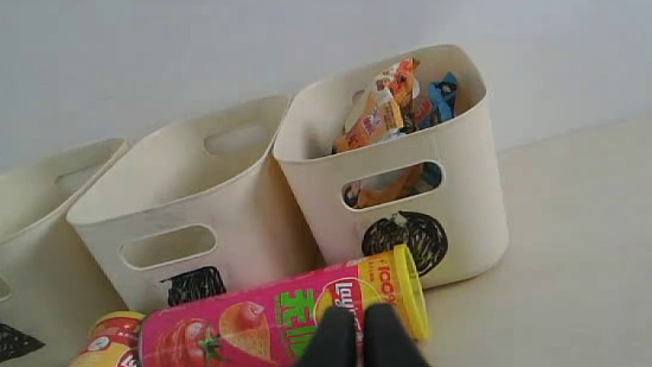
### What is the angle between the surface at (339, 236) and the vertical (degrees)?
5

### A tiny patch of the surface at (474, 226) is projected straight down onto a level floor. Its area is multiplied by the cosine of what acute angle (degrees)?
87

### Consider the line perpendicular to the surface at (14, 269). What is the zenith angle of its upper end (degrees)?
87

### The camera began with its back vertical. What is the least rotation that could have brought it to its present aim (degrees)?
24

